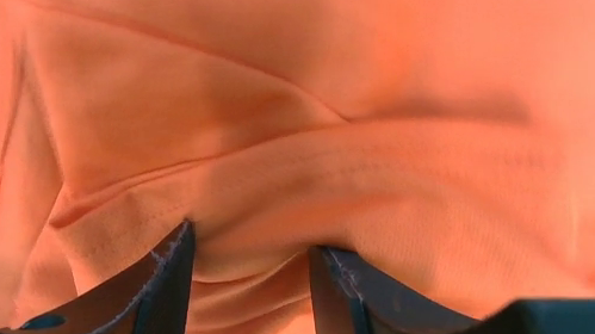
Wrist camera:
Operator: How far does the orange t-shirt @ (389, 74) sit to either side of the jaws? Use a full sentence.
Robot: Measured sideways from the fingers, the position of the orange t-shirt @ (389, 74) is 4.0 cm right.
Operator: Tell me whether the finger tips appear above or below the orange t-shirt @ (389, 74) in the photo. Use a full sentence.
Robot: The finger tips appear below the orange t-shirt @ (389, 74) in the photo.
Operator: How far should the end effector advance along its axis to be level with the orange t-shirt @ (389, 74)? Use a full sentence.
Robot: Along the gripper's pointing direction, the orange t-shirt @ (389, 74) lies ahead of the fingertips by 2.8 cm.
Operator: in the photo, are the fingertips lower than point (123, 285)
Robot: No.
